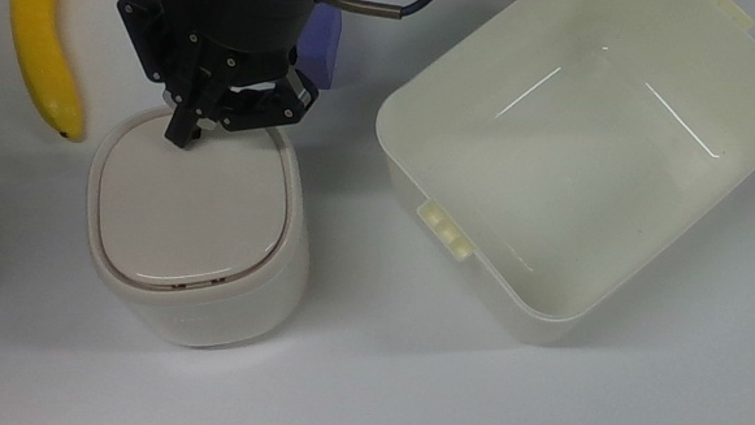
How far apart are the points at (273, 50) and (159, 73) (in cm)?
9.7
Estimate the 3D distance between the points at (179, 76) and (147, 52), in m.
0.025
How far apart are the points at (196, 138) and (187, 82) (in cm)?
5.7
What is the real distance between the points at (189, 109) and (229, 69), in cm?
7.3
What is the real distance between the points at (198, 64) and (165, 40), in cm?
3.9
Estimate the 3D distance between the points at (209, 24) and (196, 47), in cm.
4.5
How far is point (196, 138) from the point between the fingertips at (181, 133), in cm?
1.9
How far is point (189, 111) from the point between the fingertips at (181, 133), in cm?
2.5
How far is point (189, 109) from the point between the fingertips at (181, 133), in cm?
2.9
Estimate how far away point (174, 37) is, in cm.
66.9
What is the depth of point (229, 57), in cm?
65.1
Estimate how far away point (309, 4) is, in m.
0.615
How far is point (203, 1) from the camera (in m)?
0.607
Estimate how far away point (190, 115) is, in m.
0.705
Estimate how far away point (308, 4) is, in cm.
61.5
